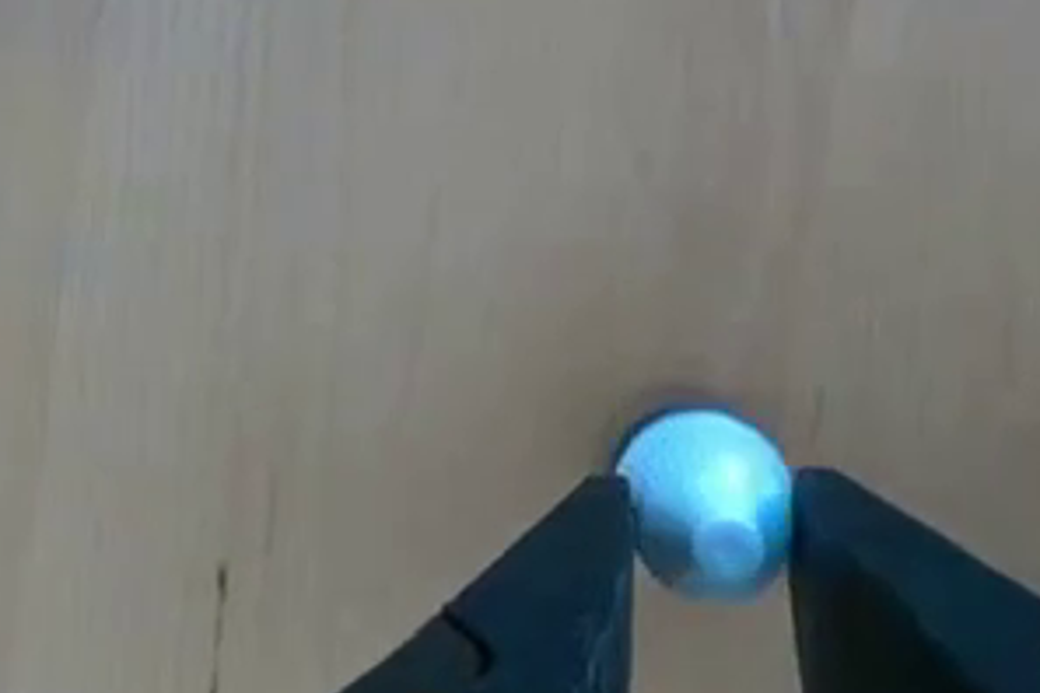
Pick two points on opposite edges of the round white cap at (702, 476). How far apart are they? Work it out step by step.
Actual size ~ 1.7 cm
Edge pixels: (702, 411), (702, 596)
Size in pixels = 596 - 411 = 185 px
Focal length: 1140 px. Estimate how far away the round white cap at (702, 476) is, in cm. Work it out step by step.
Distance = focal length * actual size / size in pixels = 1140 * 1.7 / 185 = 10.5 cm
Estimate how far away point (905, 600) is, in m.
0.076
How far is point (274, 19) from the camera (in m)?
0.141
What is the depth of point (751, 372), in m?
0.139
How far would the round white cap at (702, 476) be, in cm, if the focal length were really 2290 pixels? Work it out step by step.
Distance = focal length * actual size / size in pixels = 2290 * 1.7 / 185 = 21.0 cm
